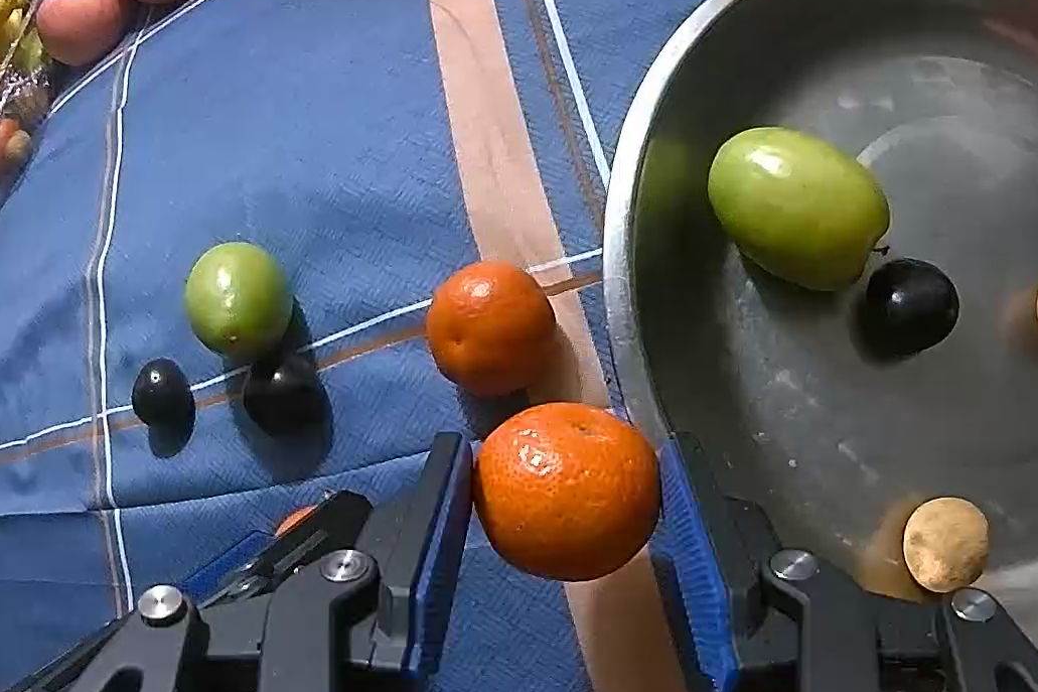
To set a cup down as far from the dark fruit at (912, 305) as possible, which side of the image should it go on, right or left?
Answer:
left
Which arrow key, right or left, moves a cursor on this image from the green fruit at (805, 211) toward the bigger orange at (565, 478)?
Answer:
left
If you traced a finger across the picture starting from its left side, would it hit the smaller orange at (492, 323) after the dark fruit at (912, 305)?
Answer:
no
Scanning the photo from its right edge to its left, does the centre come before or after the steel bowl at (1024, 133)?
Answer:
after
